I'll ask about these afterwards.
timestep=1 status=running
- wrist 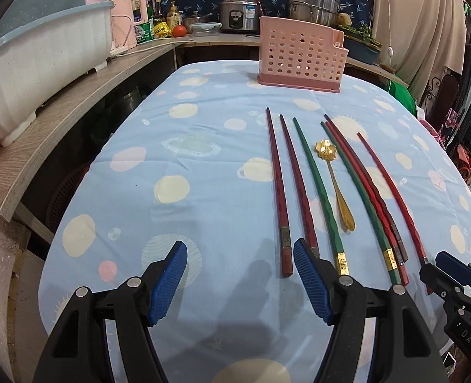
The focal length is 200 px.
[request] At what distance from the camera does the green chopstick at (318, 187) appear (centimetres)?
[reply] Roughly 18.0 cm from the viewpoint.
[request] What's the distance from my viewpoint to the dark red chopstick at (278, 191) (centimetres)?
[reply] 17.6 cm from the camera.
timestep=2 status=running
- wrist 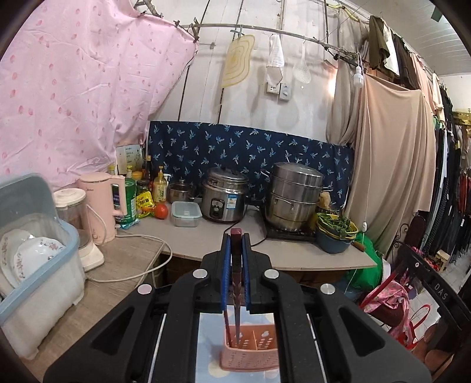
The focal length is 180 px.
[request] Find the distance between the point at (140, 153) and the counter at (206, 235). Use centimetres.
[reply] The distance is about 73.3 cm.
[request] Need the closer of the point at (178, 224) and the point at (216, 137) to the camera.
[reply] the point at (178, 224)
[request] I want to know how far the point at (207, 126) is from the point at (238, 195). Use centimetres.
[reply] It comes to 49.4 cm.
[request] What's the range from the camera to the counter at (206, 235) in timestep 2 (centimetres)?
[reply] Roughly 81.8 cm.
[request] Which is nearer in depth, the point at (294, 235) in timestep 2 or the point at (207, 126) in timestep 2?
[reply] The point at (294, 235) in timestep 2 is nearer.
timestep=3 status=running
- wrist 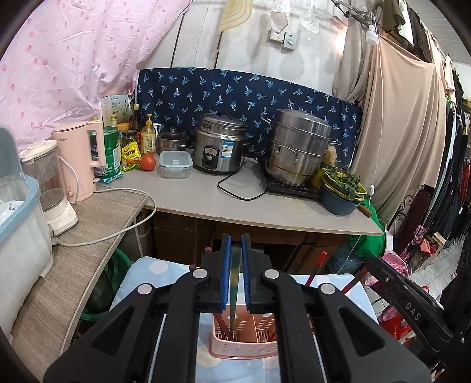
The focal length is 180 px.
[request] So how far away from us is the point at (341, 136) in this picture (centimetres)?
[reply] Looks like 95.3 cm.
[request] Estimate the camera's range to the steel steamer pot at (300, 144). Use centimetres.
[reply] Approximately 69.4 cm.
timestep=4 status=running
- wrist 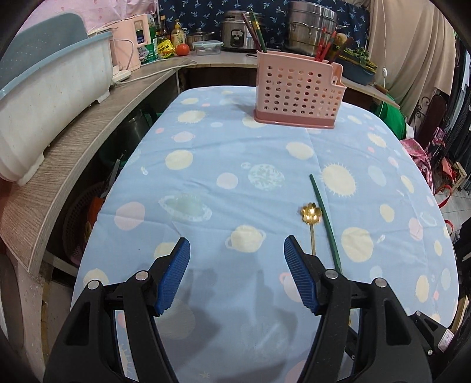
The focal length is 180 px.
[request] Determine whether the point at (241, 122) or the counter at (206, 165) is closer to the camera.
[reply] The counter at (206, 165) is the nearer one.
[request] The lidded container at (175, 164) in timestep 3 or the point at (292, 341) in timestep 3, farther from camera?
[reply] I think the lidded container at (175, 164) in timestep 3.
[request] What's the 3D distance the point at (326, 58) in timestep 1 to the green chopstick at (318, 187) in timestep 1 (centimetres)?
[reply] Roughly 30.4 cm.
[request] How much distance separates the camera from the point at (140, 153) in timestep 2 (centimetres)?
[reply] About 108.3 cm from the camera.
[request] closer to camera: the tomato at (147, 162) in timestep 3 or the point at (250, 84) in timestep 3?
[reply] The tomato at (147, 162) in timestep 3, by the look of it.
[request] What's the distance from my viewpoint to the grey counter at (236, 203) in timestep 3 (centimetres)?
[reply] I'd say 66.7 cm.
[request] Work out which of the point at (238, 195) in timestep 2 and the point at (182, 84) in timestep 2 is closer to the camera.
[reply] The point at (238, 195) in timestep 2 is in front.
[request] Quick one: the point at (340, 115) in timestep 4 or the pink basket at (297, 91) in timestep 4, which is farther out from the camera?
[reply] It's the point at (340, 115) in timestep 4.
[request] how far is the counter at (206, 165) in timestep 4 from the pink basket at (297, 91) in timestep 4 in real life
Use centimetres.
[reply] Estimated: 22.1 cm.
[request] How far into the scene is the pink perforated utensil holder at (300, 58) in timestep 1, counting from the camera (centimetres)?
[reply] The depth is 30.1 cm.
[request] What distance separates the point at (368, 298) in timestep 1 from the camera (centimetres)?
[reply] The point at (368, 298) in timestep 1 sits about 6.2 cm away.
